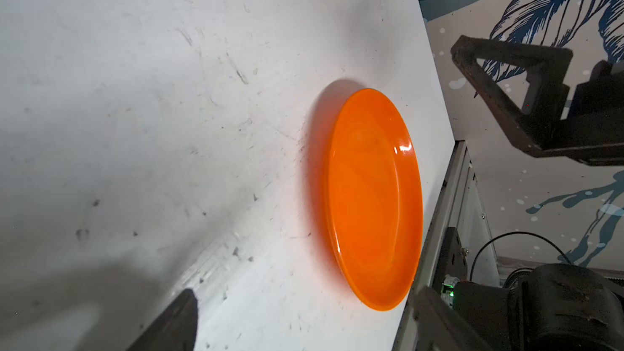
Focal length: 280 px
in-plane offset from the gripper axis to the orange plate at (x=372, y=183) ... Right: 2 inches; down: 2 inches.
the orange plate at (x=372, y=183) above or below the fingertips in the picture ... Above.
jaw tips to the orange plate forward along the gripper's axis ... 5 inches.
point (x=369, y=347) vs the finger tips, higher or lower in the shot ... Lower.
